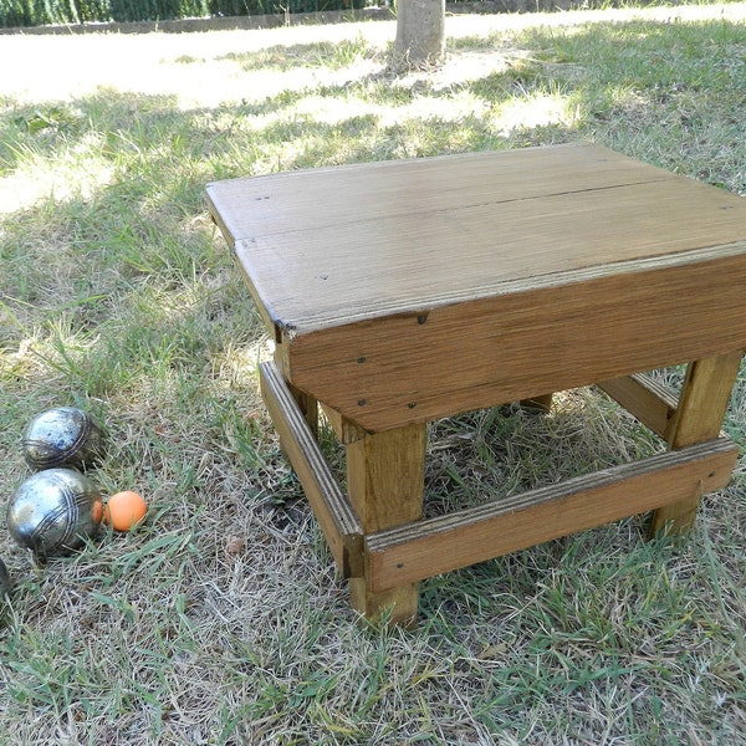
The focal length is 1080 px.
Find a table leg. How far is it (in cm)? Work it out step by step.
Pixel: (386, 506)
Endpoints: (383, 616), (388, 432)
Size in pixels = √((388 - 383)² + (616 - 432)²) = 184 px
Physical size ≈ 12.2 cm
Distance from the camera = focal length · physical size / size in pixels = 1080 · 12.2 / 184 = 71.6 cm
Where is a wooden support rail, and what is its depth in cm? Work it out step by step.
Pixel: (545, 514)
Endpoints: (366, 570), (735, 458)
Size in pixels = √((735 - 366)² + (570 - 458)²) = 386 px
Physical size ≈ 27.3 cm
Distance from the camera = focal length · physical size / size in pixels = 1080 · 27.3 / 386 = 76.4 cm
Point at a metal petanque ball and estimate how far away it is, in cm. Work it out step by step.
Pixel: (55, 511)
Endpoints: (9, 531), (98, 491)
Size in pixels = √((98 - 9)² + (531 - 491)²) = 98 px
Physical size ≈ 7.5 cm
Distance from the camera = focal length · physical size / size in pixels = 1080 · 7.5 / 98 = 82.7 cm
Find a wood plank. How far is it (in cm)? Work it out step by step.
Pixel: (415, 188)
Endpoints: (210, 210), (676, 177)
Size in pixels = √((676 - 210)² + (210 - 177)²) = 467 px
Physical size ≈ 36.0 cm
Distance from the camera = focal length · physical size / size in pixels = 1080 · 36.0 / 467 = 83.3 cm
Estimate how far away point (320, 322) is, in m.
0.63
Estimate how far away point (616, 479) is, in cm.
77.7
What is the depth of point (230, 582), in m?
0.84
